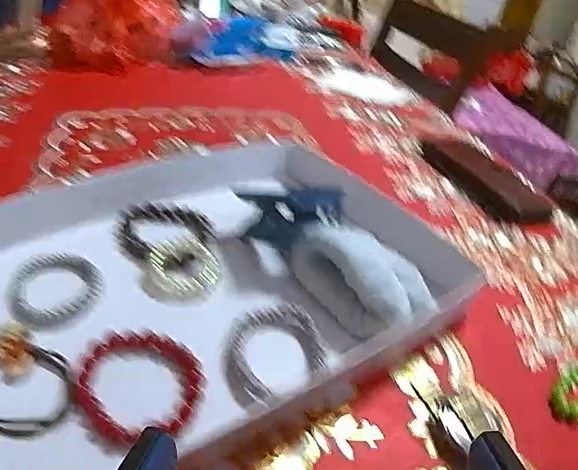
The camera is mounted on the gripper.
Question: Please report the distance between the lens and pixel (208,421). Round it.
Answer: 8 inches.

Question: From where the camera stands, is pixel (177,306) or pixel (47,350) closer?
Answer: Pixel (47,350).

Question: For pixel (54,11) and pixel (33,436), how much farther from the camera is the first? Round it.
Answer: 22 inches.

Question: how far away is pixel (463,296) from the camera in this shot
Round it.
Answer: 11 inches.

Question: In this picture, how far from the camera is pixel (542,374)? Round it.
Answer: 11 inches.

